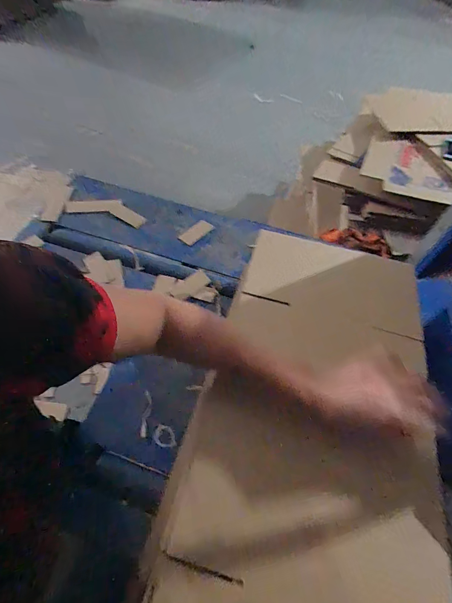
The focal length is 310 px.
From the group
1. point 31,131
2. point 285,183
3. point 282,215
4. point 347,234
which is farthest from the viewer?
point 285,183

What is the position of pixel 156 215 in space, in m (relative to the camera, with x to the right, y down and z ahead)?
(-0.164, -0.202, 0.727)

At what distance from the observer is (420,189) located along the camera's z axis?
48.29 inches

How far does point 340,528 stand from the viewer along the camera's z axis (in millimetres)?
316

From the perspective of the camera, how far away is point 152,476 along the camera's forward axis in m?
0.434

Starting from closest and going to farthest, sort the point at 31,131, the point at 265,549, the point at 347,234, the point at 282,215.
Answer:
the point at 265,549
the point at 31,131
the point at 347,234
the point at 282,215

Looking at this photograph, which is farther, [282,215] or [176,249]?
[282,215]

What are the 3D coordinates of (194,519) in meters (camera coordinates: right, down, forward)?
(-0.032, 0.226, 0.319)

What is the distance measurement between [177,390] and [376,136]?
1478 millimetres

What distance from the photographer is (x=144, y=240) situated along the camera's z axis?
2.257 feet

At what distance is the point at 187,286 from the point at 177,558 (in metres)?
0.427

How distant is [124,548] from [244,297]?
371 mm

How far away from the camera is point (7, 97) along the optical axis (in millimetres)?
593

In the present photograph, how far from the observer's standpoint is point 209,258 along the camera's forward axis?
2.159 feet

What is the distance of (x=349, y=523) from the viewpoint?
320 millimetres

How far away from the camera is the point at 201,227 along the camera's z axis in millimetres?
697

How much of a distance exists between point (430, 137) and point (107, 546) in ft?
5.561

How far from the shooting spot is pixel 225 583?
0.289m

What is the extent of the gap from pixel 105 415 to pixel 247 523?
0.837ft

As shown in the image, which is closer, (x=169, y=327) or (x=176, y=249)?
(x=169, y=327)

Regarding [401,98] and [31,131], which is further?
[401,98]

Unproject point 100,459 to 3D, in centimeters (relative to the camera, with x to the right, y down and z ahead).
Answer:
(-17.6, 22.2, 43.3)

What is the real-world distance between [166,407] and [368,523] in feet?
0.969
